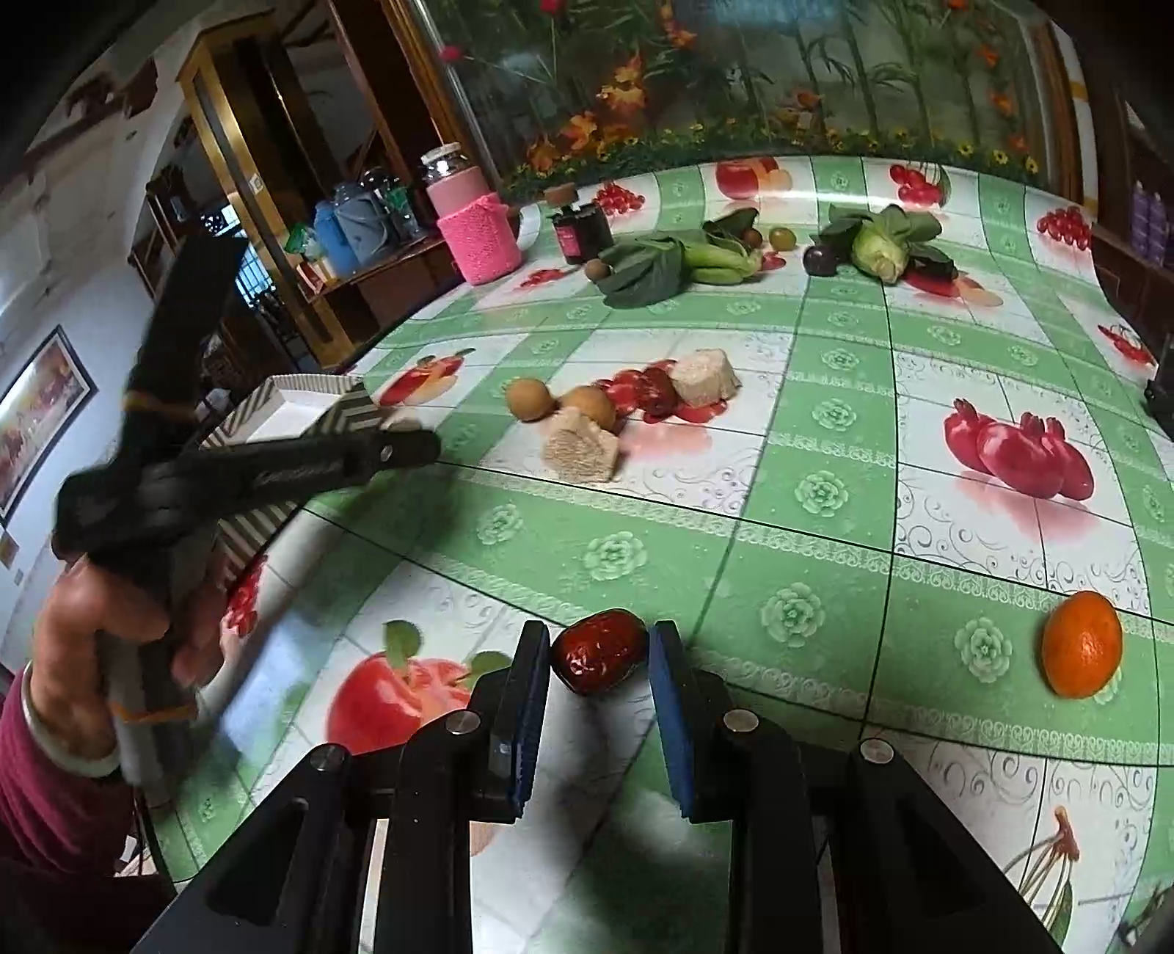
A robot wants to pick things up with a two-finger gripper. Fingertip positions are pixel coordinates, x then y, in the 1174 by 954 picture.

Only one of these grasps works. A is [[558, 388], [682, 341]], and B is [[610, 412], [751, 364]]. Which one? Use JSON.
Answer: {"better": "B", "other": "misses"}

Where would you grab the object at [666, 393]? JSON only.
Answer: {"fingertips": [[668, 363], [713, 428]]}

